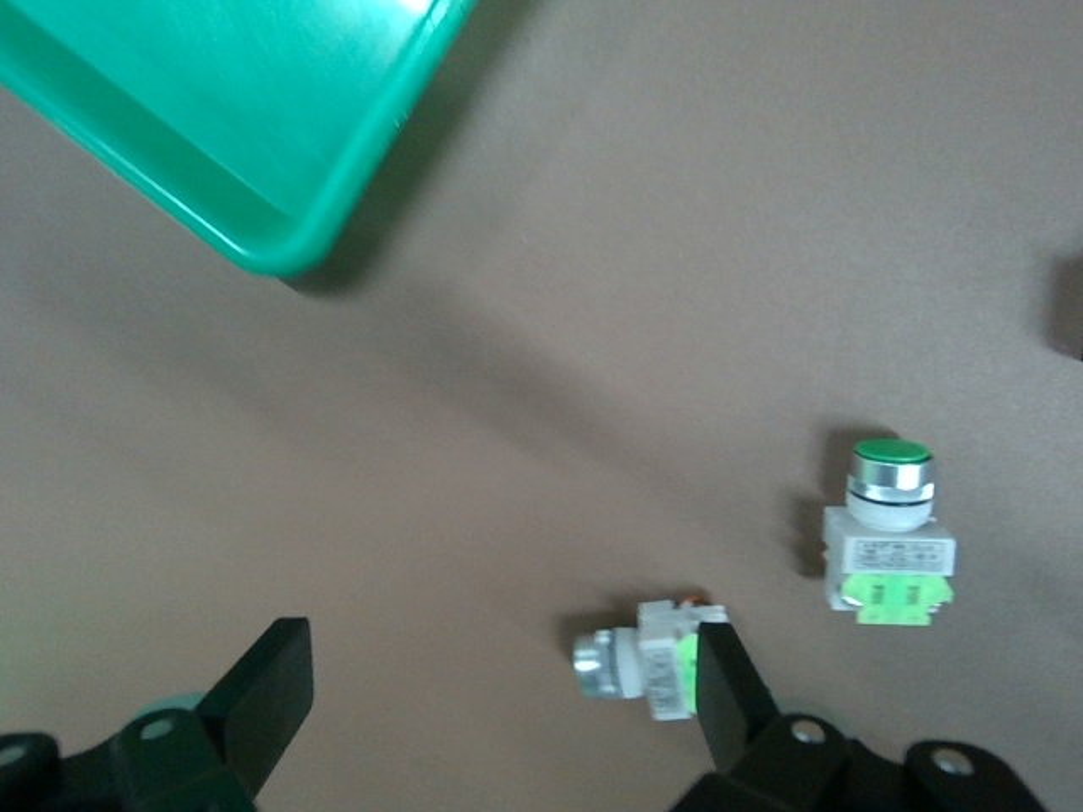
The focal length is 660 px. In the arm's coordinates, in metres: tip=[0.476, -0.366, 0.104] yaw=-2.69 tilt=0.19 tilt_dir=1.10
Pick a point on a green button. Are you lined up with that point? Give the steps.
Green button: at (901, 452)
Going straight down, the gripper lands at: (563, 508)
Gap right in the image ≈ 0.122 m
Gap up in the image ≈ 0.032 m
Image right, in the arm's axes = (cos(yaw), sin(yaw)) = (cos(-2.69), sin(-2.69)) = (-0.900, -0.436)
Image up, in the arm's axes = (-sin(yaw), cos(yaw)) = (0.436, -0.900)
Move = gap right · image right + gap up · image up = 0.122 · (-0.900, -0.436) + 0.032 · (0.436, -0.900) = (-0.096, -0.082) m
New position = tip + move = (0.476, -0.366) + (-0.096, -0.082) = (0.380, -0.448) m
Distance to move = √((-0.096)² + (-0.082)²) = 0.126 m
Lined up (within 0.02 m)? 0.126 ≥ 0.02, so no
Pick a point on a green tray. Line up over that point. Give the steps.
Green tray: at (249, 114)
Going straight down, the gripper lands at: (563, 508)
Gap right in the image ≈ -0.120 m
Gap up in the image ≈ 0.159 m
Image right, in the arm's axes = (cos(yaw), sin(yaw)) = (cos(-2.69), sin(-2.69)) = (-0.900, -0.436)
Image up, in the arm's axes = (-sin(yaw), cos(yaw)) = (0.436, -0.900)
Move = gap right · image right + gap up · image up = -0.120 · (-0.900, -0.436) + 0.159 · (0.436, -0.900) = (0.177, -0.091) m
New position = tip + move = (0.476, -0.366) + (0.177, -0.091) = (0.653, -0.457) m
Distance to move = √(0.177² + (-0.091)²) = 0.199 m
Lined up to begin with (within 0.02 m)? 0.199 ≥ 0.02, so no
